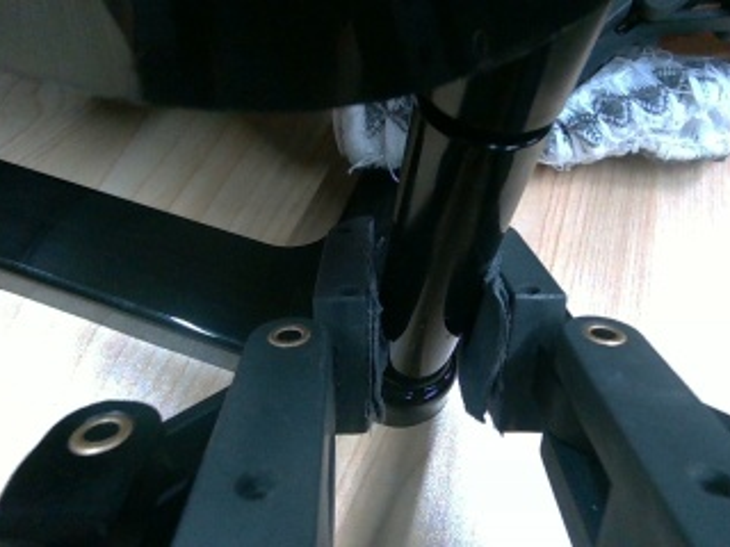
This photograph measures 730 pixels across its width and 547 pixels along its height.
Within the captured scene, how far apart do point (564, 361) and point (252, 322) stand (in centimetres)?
6.8

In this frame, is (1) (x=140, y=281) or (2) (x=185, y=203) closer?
(1) (x=140, y=281)

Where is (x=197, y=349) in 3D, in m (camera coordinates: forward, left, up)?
(0.117, 0.039, -0.018)

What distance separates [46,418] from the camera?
0.109m

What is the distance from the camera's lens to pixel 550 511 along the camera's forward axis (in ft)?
0.339

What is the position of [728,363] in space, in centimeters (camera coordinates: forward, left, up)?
(12.6, -9.6, -2.4)

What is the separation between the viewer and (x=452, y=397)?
116 mm

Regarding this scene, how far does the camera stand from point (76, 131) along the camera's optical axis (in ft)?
0.518

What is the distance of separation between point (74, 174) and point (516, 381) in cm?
13.8

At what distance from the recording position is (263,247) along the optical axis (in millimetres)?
128

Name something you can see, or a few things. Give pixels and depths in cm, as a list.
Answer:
- black post (459,215): 6.6 cm

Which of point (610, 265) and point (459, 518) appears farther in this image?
point (610, 265)

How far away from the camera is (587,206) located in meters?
0.154

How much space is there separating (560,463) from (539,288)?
2.6 centimetres

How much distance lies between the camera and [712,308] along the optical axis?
0.443ft

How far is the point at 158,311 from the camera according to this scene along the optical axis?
0.389 feet

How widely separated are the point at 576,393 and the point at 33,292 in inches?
4.94

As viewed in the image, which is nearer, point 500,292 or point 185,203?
point 500,292
